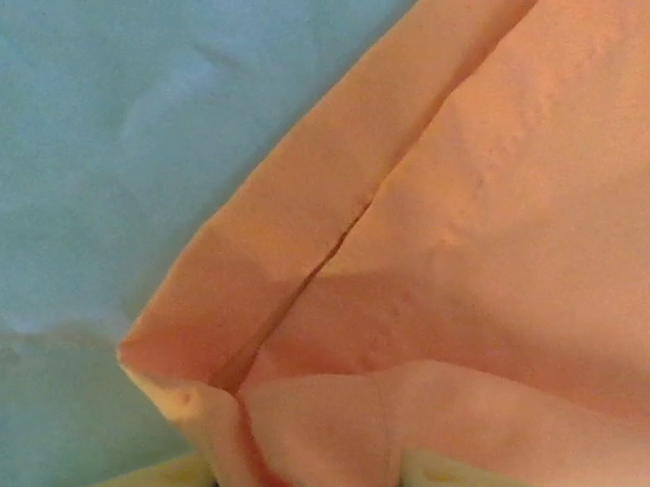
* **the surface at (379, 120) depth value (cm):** 10
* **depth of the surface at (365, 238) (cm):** 10
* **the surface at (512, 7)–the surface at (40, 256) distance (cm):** 9
